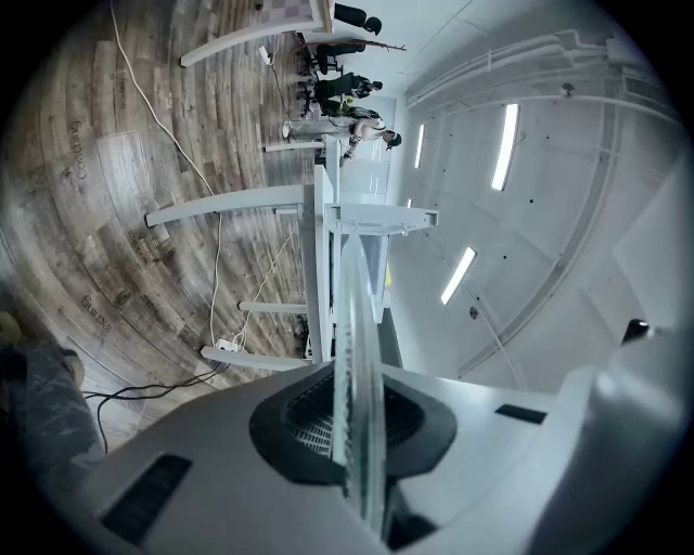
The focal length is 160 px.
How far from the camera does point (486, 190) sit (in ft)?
8.89

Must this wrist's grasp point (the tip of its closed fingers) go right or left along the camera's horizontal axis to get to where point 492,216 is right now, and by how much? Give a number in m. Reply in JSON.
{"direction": "right", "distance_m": 2.970}

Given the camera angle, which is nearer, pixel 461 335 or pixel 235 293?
pixel 235 293

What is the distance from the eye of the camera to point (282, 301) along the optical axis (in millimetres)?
2018

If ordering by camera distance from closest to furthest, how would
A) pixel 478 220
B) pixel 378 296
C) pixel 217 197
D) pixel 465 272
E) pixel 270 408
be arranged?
pixel 270 408 → pixel 217 197 → pixel 378 296 → pixel 465 272 → pixel 478 220

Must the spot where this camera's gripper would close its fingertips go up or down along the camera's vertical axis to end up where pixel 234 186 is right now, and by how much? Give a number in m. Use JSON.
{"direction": "up", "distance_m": 0.710}

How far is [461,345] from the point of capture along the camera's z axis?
125.01 inches

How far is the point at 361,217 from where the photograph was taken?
30.6cm

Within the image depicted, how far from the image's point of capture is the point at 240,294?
1.12 m

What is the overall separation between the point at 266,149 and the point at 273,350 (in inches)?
85.03

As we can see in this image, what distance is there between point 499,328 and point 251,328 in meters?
3.79

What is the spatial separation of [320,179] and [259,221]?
1.32m

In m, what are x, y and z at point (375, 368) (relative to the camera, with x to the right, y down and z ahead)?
(0.014, 0.050, 0.083)

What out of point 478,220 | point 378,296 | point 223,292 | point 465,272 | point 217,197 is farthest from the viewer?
point 478,220

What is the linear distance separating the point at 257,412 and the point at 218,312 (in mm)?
1161

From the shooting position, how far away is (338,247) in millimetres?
669

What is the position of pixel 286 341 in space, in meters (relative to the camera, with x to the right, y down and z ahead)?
(-0.896, 0.909, 2.149)

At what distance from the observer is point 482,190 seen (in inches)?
111.37

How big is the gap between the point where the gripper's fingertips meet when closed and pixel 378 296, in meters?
0.66

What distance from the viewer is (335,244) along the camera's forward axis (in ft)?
2.19

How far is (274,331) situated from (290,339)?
0.59 meters

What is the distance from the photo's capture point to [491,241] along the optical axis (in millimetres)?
2724

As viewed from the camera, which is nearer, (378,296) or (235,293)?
(378,296)

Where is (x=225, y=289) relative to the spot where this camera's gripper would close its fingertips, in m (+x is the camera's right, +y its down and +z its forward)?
(-0.851, 0.026, 0.836)

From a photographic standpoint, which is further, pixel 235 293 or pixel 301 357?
pixel 301 357

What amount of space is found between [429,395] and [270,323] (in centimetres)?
189.2

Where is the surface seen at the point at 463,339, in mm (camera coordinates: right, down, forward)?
(2576, 1403, 3147)
